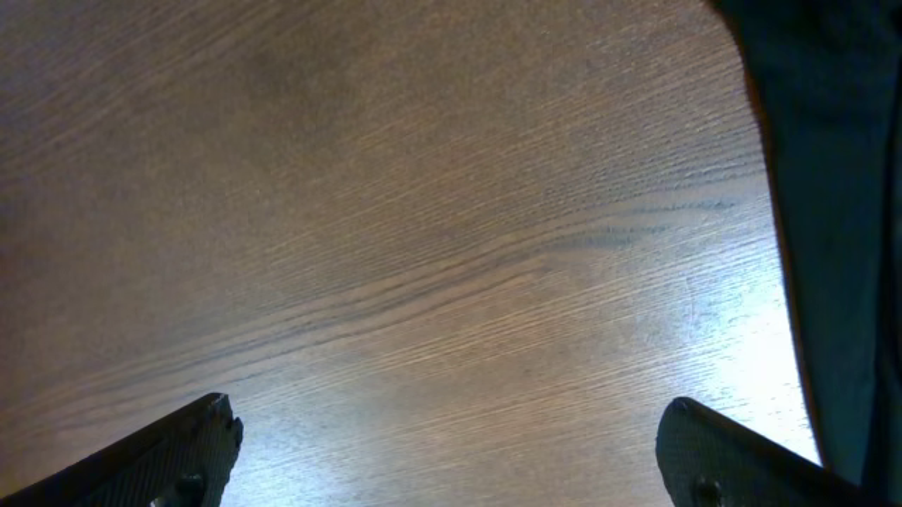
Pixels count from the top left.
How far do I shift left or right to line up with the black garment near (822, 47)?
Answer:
Right: 162 mm
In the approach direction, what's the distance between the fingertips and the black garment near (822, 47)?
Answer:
~145 mm
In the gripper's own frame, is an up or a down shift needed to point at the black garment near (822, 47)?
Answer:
Up
